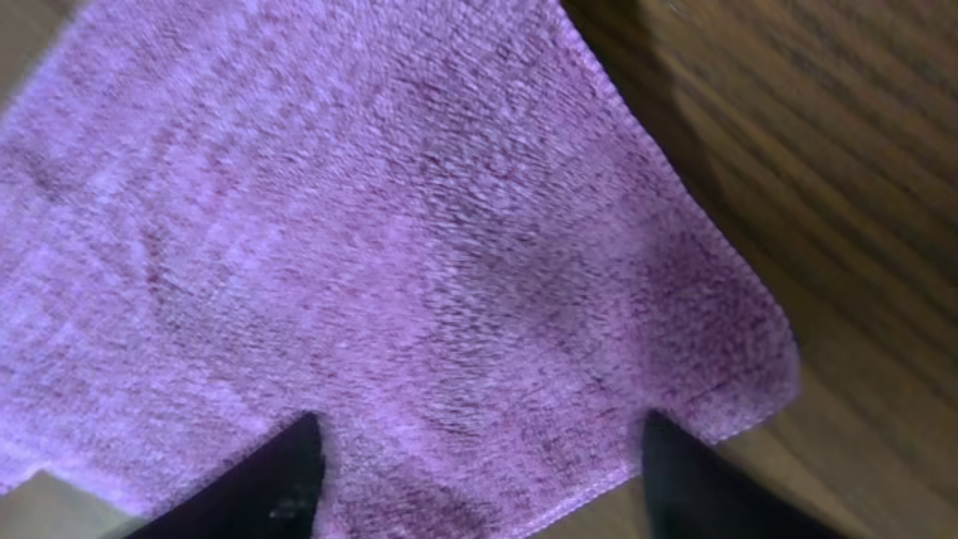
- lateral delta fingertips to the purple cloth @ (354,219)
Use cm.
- left by 3.5 centimetres
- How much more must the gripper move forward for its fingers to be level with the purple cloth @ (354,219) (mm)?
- 61 millimetres
